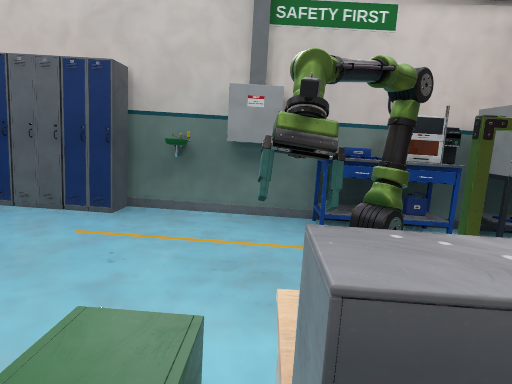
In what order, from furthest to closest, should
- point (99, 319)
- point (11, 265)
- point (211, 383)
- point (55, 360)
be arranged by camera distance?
point (11, 265) > point (211, 383) > point (99, 319) > point (55, 360)

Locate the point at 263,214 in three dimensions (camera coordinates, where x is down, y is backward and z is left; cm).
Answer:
(29.9, -463.7, -10.0)

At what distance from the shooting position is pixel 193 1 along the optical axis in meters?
4.289

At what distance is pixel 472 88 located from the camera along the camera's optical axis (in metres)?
4.306

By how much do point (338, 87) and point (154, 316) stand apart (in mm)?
4147

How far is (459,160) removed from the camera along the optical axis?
4440mm

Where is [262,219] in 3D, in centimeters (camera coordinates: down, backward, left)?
(34.8, -442.1, -8.2)

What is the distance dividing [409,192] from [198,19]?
345.1cm

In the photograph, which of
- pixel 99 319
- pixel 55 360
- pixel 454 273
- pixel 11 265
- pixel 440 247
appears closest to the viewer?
pixel 454 273

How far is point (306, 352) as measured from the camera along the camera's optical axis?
0.299 m

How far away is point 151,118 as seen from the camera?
4.521 metres

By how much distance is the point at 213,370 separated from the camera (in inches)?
59.73

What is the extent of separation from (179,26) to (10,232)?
298.1 centimetres

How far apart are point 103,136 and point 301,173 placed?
96.91 inches

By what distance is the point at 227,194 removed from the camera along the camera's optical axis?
15.185ft

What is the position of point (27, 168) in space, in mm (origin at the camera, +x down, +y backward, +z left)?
(-283, -4205, 2751)

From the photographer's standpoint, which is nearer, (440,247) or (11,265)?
(440,247)

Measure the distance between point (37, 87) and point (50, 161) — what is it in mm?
861

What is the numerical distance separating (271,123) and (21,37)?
3369mm

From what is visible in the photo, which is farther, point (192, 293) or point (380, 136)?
point (380, 136)

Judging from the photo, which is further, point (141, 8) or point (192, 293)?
point (141, 8)

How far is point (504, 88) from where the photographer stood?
168.93 inches

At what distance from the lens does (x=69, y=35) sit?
14.468ft
